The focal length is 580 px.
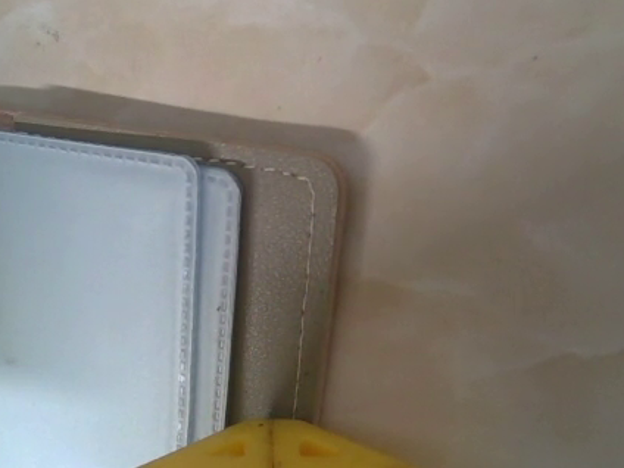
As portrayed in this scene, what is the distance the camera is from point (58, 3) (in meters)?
0.096

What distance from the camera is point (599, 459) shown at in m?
0.078

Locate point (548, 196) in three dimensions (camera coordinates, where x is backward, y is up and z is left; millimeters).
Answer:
(-75, 5, -30)

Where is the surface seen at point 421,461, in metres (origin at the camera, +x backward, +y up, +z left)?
(-0.088, -0.034, -0.016)

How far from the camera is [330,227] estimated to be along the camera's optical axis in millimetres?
84

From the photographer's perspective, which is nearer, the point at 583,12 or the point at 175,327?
the point at 583,12

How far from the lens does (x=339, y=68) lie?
0.266 ft

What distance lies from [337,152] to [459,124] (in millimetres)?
17

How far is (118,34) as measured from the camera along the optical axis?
93mm

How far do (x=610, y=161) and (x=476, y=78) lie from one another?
1.9 centimetres

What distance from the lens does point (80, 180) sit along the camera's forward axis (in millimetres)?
92

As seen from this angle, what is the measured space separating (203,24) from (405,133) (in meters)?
0.035

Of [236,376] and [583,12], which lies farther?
[236,376]

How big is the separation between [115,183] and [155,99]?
0.050 feet

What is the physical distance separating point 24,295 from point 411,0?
0.081 meters

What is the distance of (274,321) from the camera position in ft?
0.292

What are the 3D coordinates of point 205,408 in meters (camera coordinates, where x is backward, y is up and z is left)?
(-0.093, -0.028, 0.017)

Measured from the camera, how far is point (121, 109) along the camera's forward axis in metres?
0.095

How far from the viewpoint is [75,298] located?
97 mm

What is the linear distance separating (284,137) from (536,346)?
45mm
